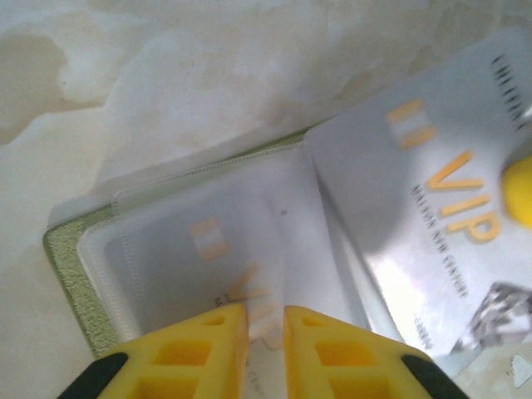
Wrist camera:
**Question:** Camera view: the silvery card at pixel (432, 166) left or right of the gripper?
**Answer:** right

**Question:** How far off is the silvery card at pixel (432, 166) from whoever took this picture? (Unit: cm)
**Answer:** 9.5 centimetres

**Question:** So if I just push forward from here, do I pass within 2.4 centimetres of the card holder at pixel (62, 250)? True or false?
**Answer:** false

**Question:** what is distance of the card holder at pixel (62, 250) to the camera
(Unit: cm)
**Answer:** 8.9 centimetres

